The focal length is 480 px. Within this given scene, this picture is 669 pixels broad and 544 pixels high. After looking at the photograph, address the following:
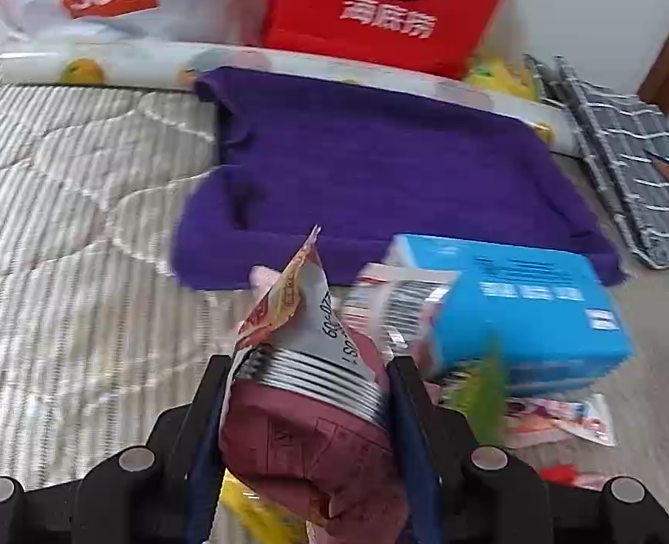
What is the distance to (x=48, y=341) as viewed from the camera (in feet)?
0.73

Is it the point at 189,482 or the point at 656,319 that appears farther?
the point at 656,319

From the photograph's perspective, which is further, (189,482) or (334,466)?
(334,466)

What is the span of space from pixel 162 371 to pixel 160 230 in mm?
102

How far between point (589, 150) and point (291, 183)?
0.39 metres

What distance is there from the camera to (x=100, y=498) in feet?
0.20

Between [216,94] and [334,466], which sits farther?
[216,94]

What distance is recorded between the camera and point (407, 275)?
244 mm

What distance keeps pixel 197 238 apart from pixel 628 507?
24.3 centimetres

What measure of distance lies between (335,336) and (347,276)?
0.19 metres

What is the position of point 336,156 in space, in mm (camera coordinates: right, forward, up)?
(2, 390, 96)

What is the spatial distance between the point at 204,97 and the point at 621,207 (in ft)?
1.49

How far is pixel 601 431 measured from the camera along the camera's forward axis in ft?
0.88

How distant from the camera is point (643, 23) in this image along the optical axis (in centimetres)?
59.6

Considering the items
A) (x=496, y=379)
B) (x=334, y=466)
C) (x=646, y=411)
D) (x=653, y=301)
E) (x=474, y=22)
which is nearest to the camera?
(x=334, y=466)

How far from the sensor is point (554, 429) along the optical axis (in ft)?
0.86

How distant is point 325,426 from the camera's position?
9.1 cm

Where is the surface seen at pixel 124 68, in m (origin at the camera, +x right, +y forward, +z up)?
(-0.183, 0.360, 0.177)

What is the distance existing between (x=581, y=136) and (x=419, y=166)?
0.852 feet

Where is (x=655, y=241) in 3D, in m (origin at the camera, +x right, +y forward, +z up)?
(0.349, 0.431, 0.028)

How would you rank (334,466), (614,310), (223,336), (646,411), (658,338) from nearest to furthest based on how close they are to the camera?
(334,466) → (223,336) → (614,310) → (646,411) → (658,338)

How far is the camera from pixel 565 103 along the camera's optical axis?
0.54m

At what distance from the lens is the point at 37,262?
0.817ft
